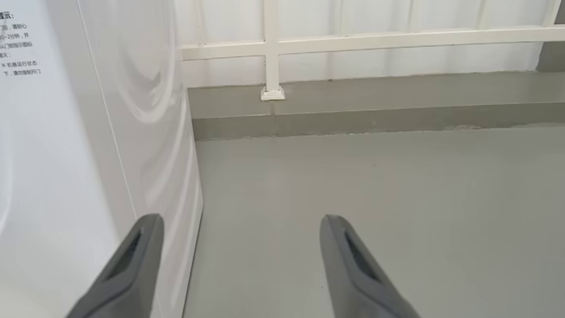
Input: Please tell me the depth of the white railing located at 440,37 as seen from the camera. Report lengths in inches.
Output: About 49.8 in from the camera.
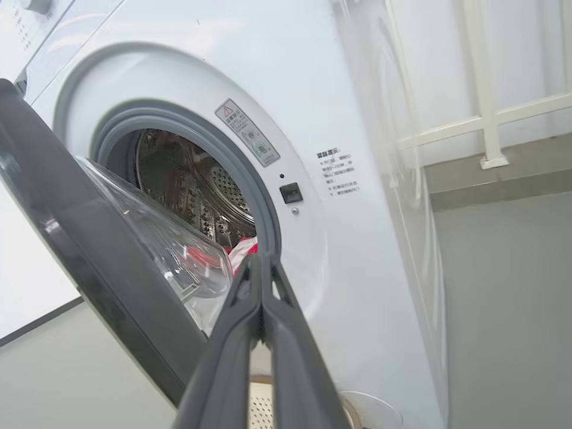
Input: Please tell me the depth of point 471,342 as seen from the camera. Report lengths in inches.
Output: About 23.7 in from the camera.
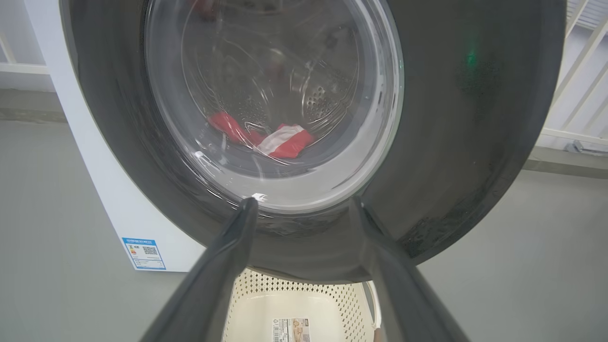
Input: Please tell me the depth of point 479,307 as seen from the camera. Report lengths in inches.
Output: About 24.7 in from the camera.
